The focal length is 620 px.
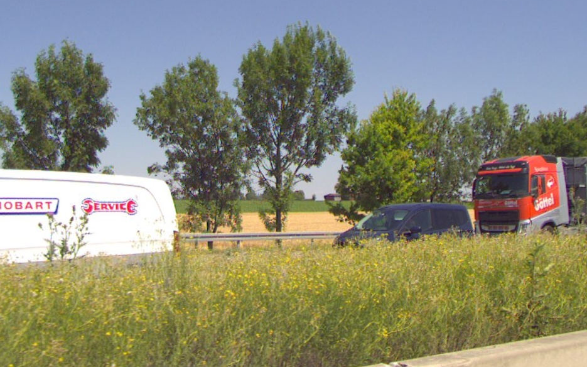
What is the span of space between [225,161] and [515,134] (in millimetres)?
21220

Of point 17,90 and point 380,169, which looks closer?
point 17,90

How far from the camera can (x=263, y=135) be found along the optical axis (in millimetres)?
33028

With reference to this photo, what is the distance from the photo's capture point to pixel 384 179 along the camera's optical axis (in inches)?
1313

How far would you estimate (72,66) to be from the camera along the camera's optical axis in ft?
78.7

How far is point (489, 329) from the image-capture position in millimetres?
3624

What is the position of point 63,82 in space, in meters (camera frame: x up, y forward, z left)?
(3.89, 23.82, 9.20)

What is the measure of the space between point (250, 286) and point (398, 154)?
32.1 m

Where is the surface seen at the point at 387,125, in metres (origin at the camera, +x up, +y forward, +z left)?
(3.02, 34.61, -4.96)

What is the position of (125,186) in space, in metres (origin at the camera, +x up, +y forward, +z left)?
(-0.03, 6.93, 1.93)

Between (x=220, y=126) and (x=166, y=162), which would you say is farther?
(x=166, y=162)

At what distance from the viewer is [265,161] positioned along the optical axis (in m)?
29.9

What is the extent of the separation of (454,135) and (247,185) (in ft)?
59.7

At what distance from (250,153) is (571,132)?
24.1 meters

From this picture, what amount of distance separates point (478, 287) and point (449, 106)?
34213 millimetres

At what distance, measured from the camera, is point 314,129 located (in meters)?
30.5

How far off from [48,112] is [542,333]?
2417cm

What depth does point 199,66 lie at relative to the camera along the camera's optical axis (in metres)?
28.0

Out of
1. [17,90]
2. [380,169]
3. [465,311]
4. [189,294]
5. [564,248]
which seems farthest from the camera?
[380,169]

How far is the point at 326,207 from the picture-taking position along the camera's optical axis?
3541 cm

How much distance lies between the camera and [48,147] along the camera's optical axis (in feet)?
75.8

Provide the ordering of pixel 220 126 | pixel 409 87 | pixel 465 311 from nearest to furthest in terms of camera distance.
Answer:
pixel 465 311 → pixel 220 126 → pixel 409 87

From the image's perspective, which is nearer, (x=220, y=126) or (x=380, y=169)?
(x=220, y=126)
